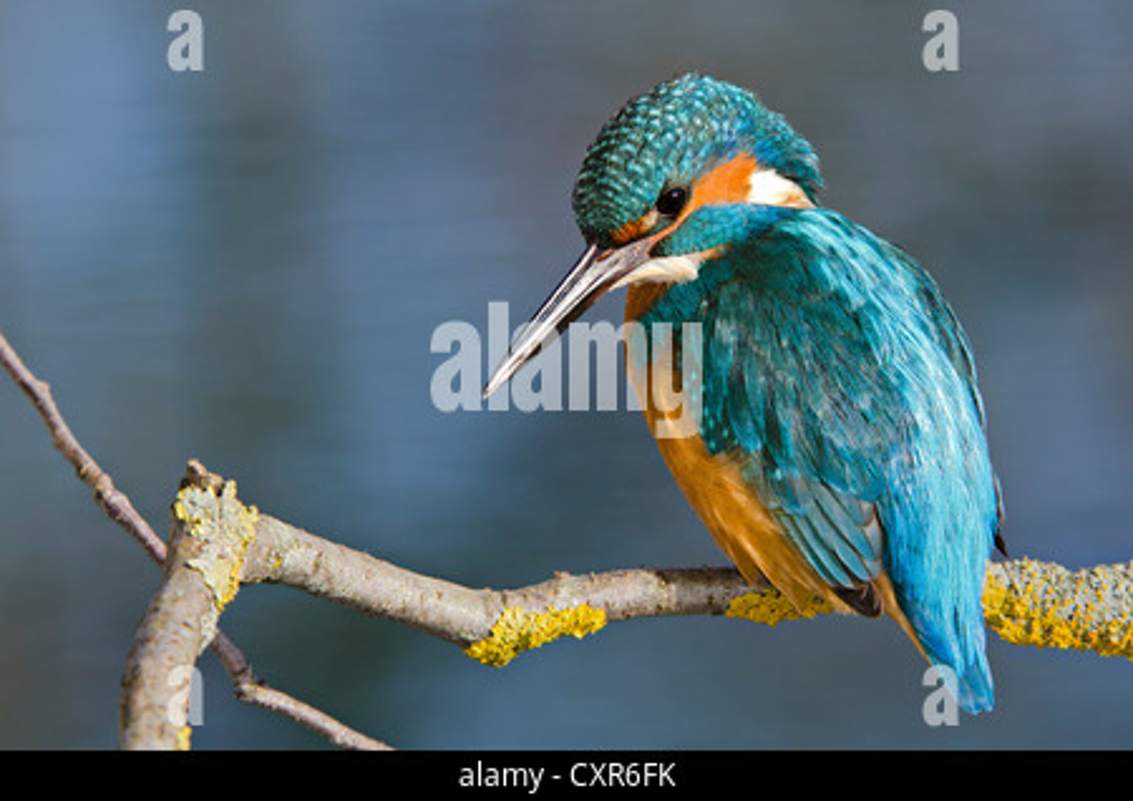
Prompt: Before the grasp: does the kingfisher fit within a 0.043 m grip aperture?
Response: No

